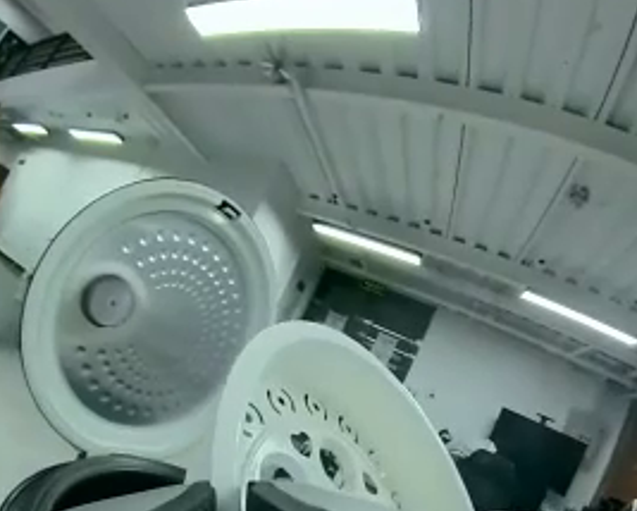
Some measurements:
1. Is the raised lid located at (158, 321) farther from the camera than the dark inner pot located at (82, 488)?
Yes.
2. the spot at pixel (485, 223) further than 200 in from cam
No.
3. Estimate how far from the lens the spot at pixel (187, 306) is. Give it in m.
0.322
